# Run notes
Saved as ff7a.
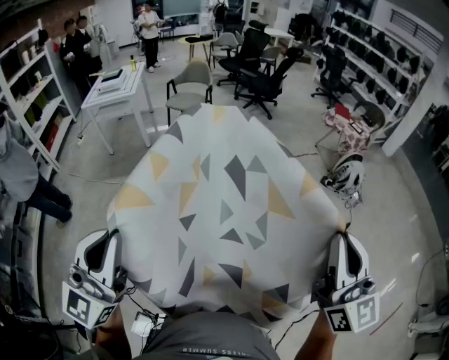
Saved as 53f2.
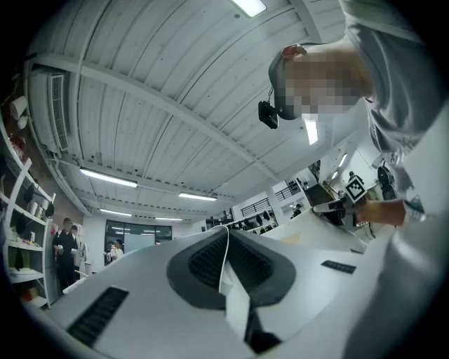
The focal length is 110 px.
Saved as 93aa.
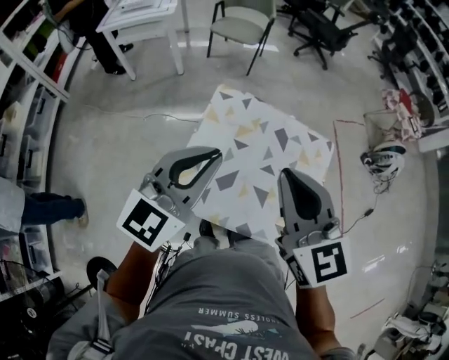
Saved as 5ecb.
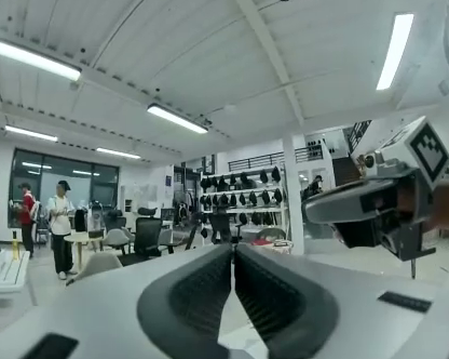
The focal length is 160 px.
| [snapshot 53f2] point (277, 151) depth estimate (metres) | 2.42 |
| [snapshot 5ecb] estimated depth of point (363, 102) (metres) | 2.42 |
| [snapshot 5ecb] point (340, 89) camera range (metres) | 2.14 |
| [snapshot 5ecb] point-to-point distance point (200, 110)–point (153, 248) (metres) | 2.42 |
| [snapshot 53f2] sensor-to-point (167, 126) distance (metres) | 1.39 |
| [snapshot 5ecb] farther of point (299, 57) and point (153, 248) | point (153, 248) |
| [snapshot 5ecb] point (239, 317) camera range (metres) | 1.44 |
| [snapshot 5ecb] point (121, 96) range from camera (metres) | 1.87 |
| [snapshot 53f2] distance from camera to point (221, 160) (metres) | 2.32 |
